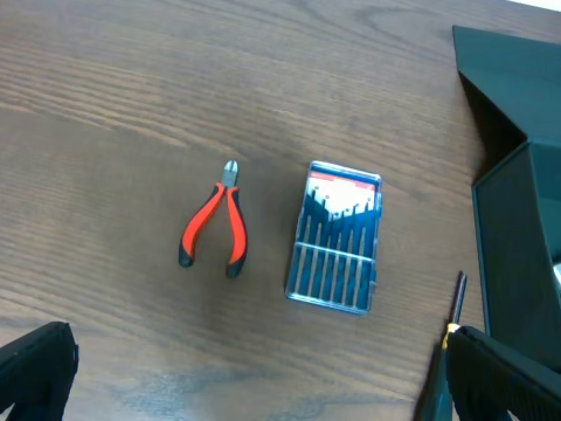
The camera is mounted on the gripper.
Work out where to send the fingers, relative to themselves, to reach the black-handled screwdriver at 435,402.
right by 5.2 inches, down by 7.3 inches and forward by 4.8 inches
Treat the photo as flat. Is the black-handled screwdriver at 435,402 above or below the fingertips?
below
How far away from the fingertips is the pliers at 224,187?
approximately 10.2 inches
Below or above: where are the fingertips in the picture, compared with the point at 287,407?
above
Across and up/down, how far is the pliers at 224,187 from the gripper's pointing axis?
left by 1.3 inches and down by 2.4 inches
